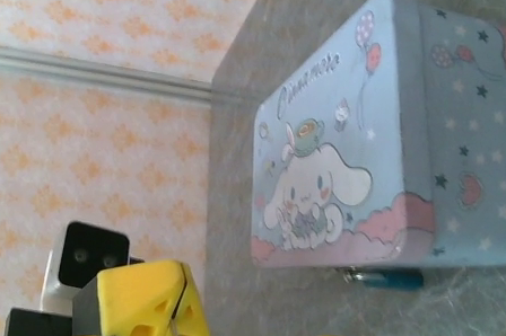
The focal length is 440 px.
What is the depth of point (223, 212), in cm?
68.7
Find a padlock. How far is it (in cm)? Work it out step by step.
Location: (385, 277)
Edges: (345, 279), (424, 279)
Apparent size = 424 - 345 = 79 px
Physical size ≈ 4.8 cm
Distance = focal length * physical size / apparent size = 440 * 4.8 / 79 = 26.7 cm
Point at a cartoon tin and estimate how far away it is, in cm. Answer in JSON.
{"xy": [340, 161], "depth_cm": 23.0}
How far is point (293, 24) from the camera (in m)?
0.50
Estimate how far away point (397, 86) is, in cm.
19.3
